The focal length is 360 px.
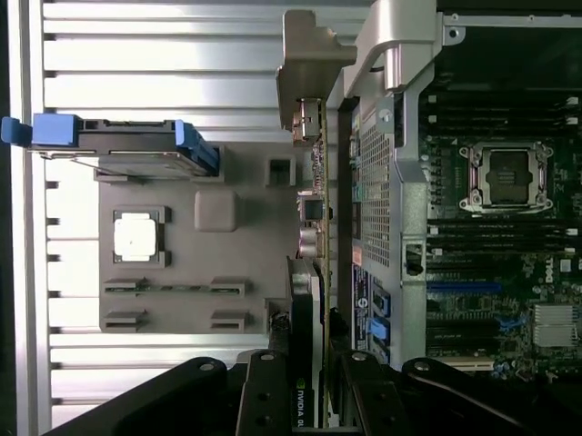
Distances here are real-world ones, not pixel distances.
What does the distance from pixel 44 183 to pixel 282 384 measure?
16.12 inches

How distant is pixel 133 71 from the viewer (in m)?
0.389

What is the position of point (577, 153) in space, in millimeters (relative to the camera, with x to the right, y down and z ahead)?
(311, -75, 382)

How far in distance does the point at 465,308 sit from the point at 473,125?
0.195 meters

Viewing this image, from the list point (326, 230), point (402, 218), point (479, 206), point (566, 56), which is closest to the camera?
point (326, 230)

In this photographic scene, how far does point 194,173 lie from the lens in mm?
333

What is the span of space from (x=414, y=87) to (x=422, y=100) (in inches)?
5.55

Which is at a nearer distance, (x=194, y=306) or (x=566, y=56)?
(x=566, y=56)

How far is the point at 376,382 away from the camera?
0.091 meters

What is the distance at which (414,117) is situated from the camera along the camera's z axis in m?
0.242

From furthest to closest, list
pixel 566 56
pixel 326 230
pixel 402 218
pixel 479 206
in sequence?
1. pixel 479 206
2. pixel 566 56
3. pixel 402 218
4. pixel 326 230

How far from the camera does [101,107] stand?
39.0 cm

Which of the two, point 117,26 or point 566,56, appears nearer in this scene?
point 566,56

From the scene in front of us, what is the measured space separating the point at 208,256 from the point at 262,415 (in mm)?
324

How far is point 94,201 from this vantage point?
0.390 metres

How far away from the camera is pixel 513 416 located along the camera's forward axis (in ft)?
0.256

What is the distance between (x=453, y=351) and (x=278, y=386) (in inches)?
14.10

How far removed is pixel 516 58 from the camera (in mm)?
287

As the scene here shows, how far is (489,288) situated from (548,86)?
21.9 cm

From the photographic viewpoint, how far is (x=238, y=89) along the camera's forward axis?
1.283 feet

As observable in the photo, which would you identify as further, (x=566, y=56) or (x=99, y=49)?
(x=99, y=49)

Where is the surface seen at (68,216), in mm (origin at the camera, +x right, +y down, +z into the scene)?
(-244, -6, 390)

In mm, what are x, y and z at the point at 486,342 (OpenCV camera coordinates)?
(211, 131, 383)
